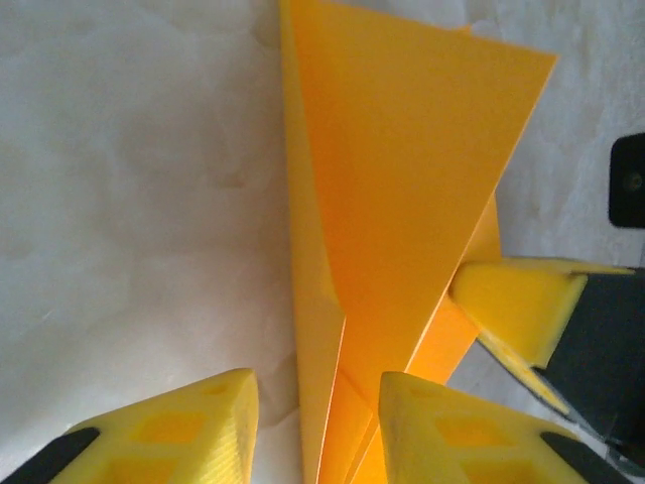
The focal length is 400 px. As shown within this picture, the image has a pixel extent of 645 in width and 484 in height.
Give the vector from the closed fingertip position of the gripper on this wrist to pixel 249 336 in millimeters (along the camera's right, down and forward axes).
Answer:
(-23, -4, 36)

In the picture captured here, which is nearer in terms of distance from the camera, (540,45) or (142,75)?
(142,75)

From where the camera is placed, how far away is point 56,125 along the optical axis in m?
0.088

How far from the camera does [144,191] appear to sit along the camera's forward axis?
0.103 metres

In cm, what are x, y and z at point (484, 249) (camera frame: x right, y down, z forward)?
(6.2, 0.2, 14.6)

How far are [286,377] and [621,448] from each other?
0.119m

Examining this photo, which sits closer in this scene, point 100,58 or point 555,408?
point 100,58

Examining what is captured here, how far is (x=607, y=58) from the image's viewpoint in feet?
1.079

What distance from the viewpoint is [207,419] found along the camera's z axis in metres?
0.068

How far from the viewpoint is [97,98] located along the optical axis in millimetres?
93

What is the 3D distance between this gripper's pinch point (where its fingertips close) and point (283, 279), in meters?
0.049

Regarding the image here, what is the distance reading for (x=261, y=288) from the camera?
0.131m

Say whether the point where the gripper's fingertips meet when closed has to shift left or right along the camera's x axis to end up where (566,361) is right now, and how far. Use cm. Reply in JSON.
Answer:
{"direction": "right", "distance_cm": 8.0}

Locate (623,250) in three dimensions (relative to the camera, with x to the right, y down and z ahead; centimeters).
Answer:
(35.8, 0.6, 45.6)

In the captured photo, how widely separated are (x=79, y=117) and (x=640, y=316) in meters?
0.171

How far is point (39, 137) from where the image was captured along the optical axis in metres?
0.086

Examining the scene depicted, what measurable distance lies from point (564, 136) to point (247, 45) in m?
0.268

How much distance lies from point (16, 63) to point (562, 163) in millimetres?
326

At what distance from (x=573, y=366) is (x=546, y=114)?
0.199 metres

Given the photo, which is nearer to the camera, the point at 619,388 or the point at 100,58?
the point at 100,58

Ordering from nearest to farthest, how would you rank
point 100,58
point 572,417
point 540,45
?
point 100,58 < point 572,417 < point 540,45

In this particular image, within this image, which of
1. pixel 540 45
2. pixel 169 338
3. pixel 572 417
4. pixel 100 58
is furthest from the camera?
pixel 540 45

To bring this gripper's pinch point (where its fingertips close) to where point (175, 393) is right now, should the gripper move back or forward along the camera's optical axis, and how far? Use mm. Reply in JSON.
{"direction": "back", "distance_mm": 17}

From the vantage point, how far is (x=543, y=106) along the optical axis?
0.257 m

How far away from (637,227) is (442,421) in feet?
0.532

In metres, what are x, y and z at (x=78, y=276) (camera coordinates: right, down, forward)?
(-0.058, 0.008, 0.095)

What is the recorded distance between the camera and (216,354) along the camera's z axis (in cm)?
12.3
